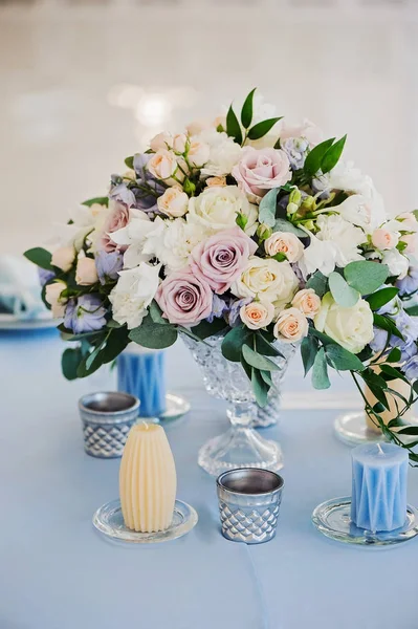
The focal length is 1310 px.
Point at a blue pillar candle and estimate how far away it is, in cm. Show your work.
Position in the image: (379, 486)
Edges: (378, 530), (379, 443)
Apparent size = sqrt((379 - 378)^2 + (530 - 443)^2) = 87 px
Physical size ≈ 9.1 cm
Depth = focal length * physical size / apparent size = 1310 * 9.1 / 87 = 137.0 cm
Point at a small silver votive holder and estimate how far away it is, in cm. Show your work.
Position in the image: (249, 504)
Edges: (248, 543), (250, 468)
Apparent size = sqrt((250 - 248)^2 + (543 - 468)^2) = 75 px
Physical size ≈ 7.8 cm
Depth = focal length * physical size / apparent size = 1310 * 7.8 / 75 = 136.2 cm
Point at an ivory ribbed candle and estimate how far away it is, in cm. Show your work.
Position in the image: (147, 479)
Edges: (145, 421), (148, 532)
Apparent size = sqrt((148 - 145)^2 + (532 - 421)^2) = 111 px
Physical size ≈ 11.5 cm
Depth = focal length * physical size / apparent size = 1310 * 11.5 / 111 = 135.7 cm
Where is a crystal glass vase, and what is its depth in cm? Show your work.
Position in the image: (237, 411)
Edges: (221, 334), (245, 467)
Apparent size = sqrt((245 - 221)^2 + (467 - 334)^2) = 135 px
Physical size ≈ 16.2 cm
Depth = focal length * physical size / apparent size = 1310 * 16.2 / 135 = 157.2 cm
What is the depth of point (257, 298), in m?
1.393
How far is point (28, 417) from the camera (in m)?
1.759
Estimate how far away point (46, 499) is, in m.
1.474
